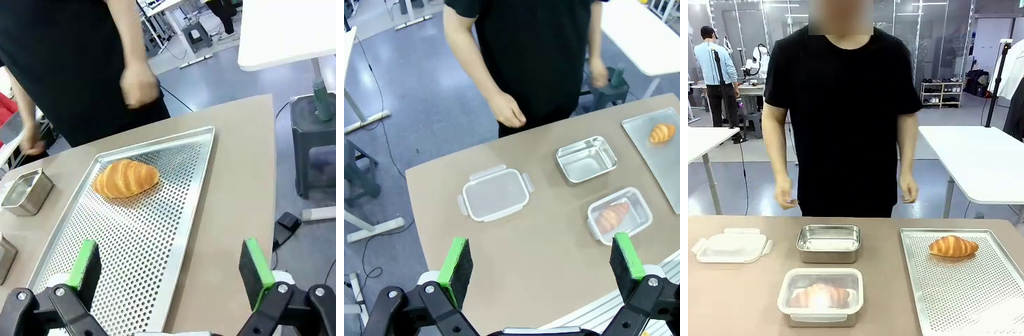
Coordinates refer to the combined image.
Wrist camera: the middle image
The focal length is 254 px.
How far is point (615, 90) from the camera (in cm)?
167.2
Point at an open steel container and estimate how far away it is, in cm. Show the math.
Position in the image: (587, 160)
Opposite edges: (580, 142), (593, 177)
Apparent span = √((593 − 580)² + (177 − 142)²) = 37 px
Actual span ≈ 12.6 cm
Distance from the camera = focal length × actual span ÷ apparent span = 254 × 12.6 ÷ 37 = 86.5 cm
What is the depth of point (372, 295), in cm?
130.2
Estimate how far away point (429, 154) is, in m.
1.797
